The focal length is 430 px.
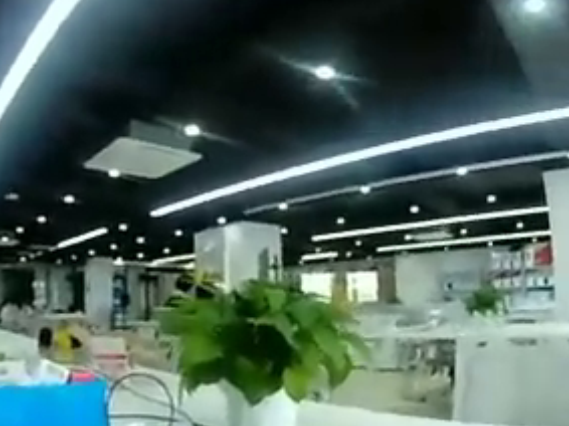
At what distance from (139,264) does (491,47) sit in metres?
4.42

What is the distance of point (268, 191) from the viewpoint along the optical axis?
16.720ft

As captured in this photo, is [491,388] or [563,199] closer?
[491,388]

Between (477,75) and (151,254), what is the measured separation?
4097mm

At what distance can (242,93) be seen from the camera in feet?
11.48

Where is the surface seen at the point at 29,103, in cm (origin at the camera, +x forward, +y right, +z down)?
(326.1, -222.9, -107.2)

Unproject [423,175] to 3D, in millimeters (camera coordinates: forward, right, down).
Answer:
(4895, 1649, -471)

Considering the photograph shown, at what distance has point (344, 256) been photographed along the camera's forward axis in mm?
5162

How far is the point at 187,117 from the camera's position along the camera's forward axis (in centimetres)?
383.2

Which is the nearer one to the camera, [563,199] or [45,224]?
[563,199]

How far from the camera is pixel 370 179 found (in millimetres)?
4995

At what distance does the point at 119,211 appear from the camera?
16.825 ft

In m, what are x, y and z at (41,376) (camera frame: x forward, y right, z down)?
(0.516, -0.353, 0.233)

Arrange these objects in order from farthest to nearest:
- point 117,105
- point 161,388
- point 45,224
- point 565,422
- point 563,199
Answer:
point 45,224, point 563,199, point 117,105, point 161,388, point 565,422

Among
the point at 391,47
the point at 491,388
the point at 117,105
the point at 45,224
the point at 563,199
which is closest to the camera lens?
the point at 491,388

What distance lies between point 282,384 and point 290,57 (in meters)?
2.83

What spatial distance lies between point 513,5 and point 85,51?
3002 millimetres

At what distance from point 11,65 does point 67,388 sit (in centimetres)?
266.7

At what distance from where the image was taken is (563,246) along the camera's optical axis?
4.29 m

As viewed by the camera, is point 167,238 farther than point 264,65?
Yes

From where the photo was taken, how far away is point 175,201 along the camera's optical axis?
511.3cm

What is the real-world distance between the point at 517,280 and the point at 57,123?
17.859ft

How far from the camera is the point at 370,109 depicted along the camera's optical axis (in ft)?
12.18
